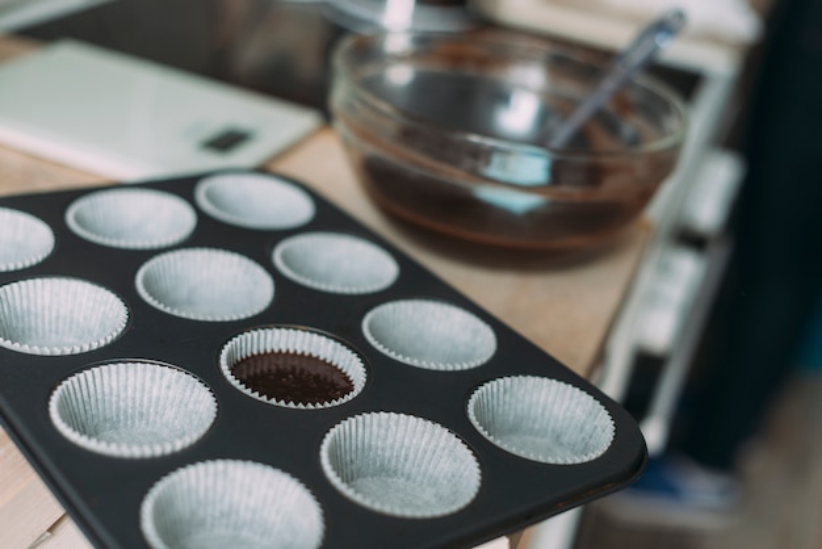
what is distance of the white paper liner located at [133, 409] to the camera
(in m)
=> about 0.706 m
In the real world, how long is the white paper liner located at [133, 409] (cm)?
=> about 8.3 cm
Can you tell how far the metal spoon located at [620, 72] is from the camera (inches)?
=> about 35.6 in
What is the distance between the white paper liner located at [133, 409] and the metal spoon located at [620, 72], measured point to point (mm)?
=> about 392 mm
